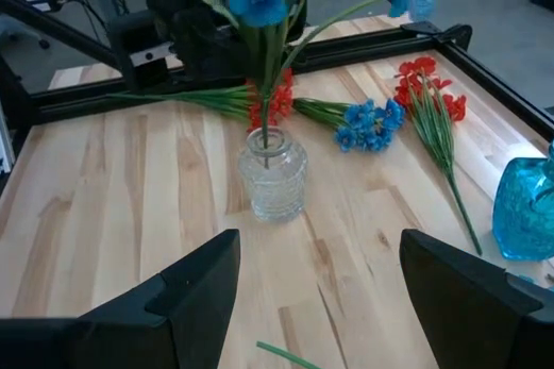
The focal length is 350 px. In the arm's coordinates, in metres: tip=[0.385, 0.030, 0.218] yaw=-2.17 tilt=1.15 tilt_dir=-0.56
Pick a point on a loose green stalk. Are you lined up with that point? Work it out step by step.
Loose green stalk: pixel (298, 361)
Where the gripper would land if lowered vertically: below the picture
Error right in the picture ~ -0.028 m
Error up in the picture ~ 0.040 m
Picture right, in the arm's axes = (cos(yaw), sin(yaw)) = (cos(-2.17), sin(-2.17)) = (-0.564, -0.826)
Picture up, in the arm's axes = (-sin(yaw), cos(yaw)) = (0.826, -0.564)
Move = error right * picture right + error up * picture up = -0.028 * (-0.564, -0.826) + 0.040 * (0.826, -0.564) = (0.049, 0.001) m
Goal = tip + move = (0.385, 0.030) + (0.049, 0.001) = (0.434, 0.031) m
Distance to move = sqrt(0.049**2 + 0.001**2) = 0.049 m
Lined up (within 0.02 m)? 0.049 >= 0.02, so no
